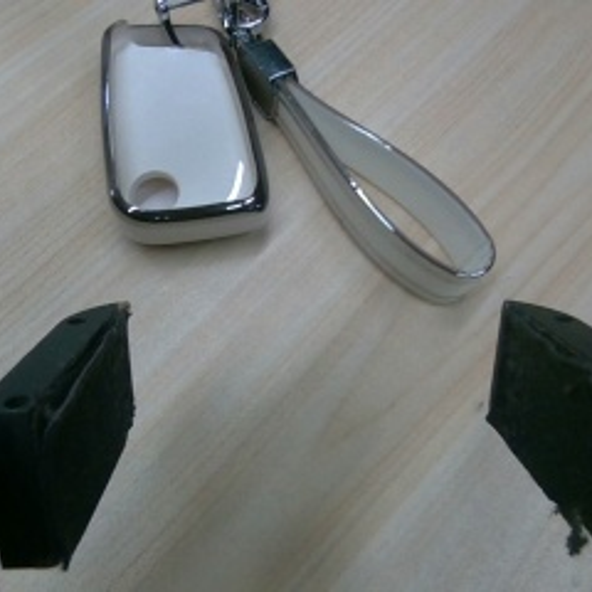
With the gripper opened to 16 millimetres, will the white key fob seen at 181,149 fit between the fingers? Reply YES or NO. NO
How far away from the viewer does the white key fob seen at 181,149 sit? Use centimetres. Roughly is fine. 14 centimetres
